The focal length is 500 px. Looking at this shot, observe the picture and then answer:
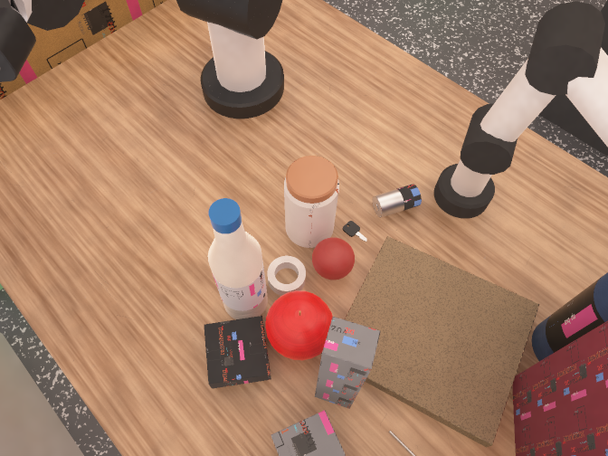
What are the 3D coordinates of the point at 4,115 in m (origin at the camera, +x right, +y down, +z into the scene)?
(-0.514, -0.193, 0.824)

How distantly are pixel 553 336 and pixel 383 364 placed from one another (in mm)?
195

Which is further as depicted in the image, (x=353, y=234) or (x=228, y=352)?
(x=353, y=234)

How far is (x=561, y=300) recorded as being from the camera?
0.678 metres

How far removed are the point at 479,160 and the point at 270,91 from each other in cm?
34.9

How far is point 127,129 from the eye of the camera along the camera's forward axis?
31.92 inches

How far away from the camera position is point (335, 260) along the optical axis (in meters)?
0.642

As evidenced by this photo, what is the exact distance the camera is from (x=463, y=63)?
177.7 centimetres

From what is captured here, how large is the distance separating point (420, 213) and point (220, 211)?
0.367m

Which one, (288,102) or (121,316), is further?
(288,102)

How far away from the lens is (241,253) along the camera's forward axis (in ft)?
1.685

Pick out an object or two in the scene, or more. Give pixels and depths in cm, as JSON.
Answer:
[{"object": "battery", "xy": [396, 200], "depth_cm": 71.3}, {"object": "ball", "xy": [333, 258], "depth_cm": 64.2}, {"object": "box", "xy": [236, 352], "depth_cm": 60.7}, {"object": "jar", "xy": [310, 200], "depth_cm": 59.9}]

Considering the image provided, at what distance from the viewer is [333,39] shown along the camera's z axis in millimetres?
918

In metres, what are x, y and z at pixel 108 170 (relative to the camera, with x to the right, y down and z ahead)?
(-0.310, -0.091, 0.770)

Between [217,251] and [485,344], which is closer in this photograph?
[217,251]

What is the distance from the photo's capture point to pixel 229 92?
80.5cm

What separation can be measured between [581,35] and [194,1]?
46.1 cm

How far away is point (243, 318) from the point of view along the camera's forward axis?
25.33 inches
